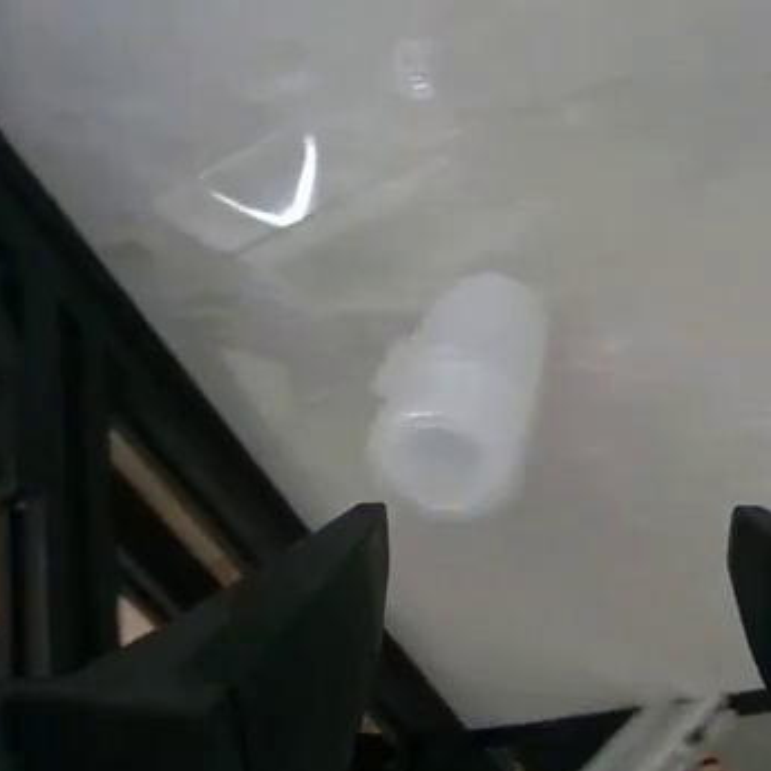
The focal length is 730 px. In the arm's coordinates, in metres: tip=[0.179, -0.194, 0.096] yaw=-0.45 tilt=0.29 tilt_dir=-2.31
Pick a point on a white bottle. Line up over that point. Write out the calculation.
White bottle: pixel (457, 381)
Where the gripper would land: (567, 244)
Offset right in the picture ≈ -0.025 m
Offset up in the picture ≈ -0.011 m
Picture right, in the arm's axes = (cos(yaw), sin(yaw)) = (cos(-0.45), sin(-0.45)) = (0.900, -0.435)
Picture up, in the arm's axes = (-sin(yaw), cos(yaw)) = (0.435, 0.900)
Move = offset right × picture right + offset up × picture up = -0.025 × (0.900, -0.435) + (-0.011) × (0.435, 0.900) = (-0.027, 0.001) m
New position = tip + move = (0.179, -0.194) + (-0.027, 0.001) = (0.152, -0.193) m
Distance to move = √((-0.027)² + 0.001²) = 0.027 m
Lined up before the move (within 0.02 m)? 0.027 ≥ 0.02, so no
